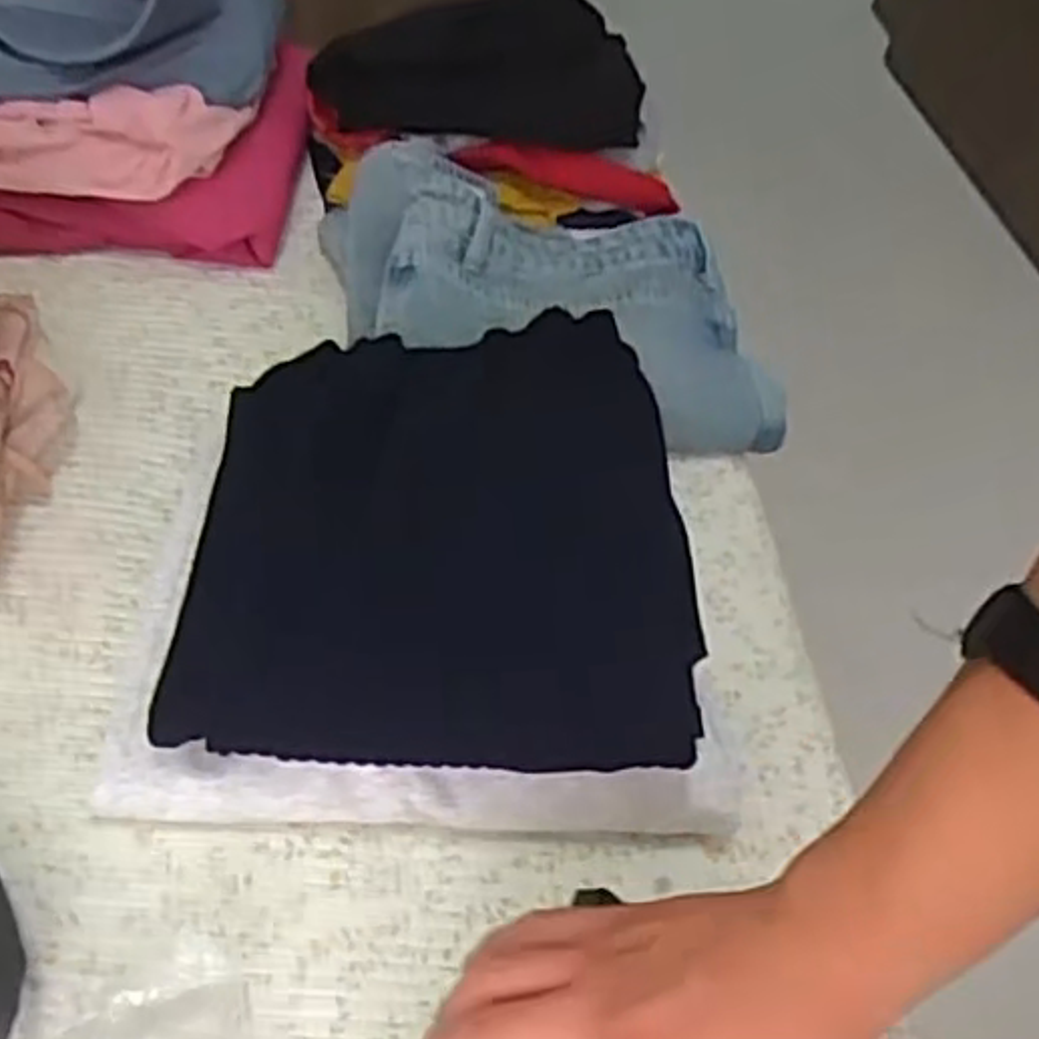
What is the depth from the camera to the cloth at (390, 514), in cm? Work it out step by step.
Opposite edges: (166, 649), (705, 649)
Actual size parallel to the image plane ~ 28.9 cm
Size in pixels = 705 - 166 = 539 px
Focal length ~ 1160 px
Distance from the camera = focal length * actual size / size in pixels = 1160 * 28.9 / 539 = 62.2 cm
